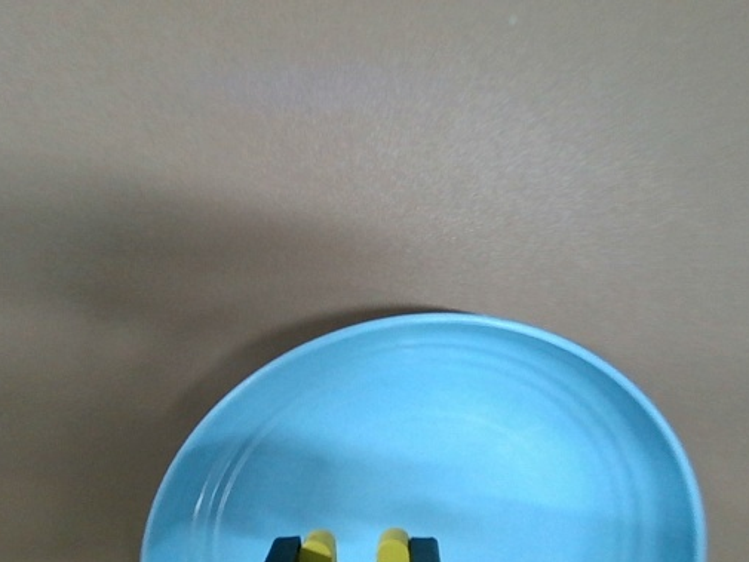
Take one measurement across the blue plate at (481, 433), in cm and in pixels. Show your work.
Physical size: about 17.6 cm
Opposite edges: (173, 463), (700, 505)
Size in the image = sqrt((700 - 173)^2 + (505 - 463)^2) = 529 px
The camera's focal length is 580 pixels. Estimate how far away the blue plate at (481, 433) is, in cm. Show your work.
Distance from the camera = focal length * physical size / size in the image = 580 * 17.6 / 529 = 19.3 cm
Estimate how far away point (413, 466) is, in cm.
20.9
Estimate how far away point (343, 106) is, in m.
0.18
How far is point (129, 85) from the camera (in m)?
0.17
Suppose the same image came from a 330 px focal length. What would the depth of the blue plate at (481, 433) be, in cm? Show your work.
Distance from the camera = focal length * physical size / size in the image = 330 * 17.6 / 529 = 11.0 cm
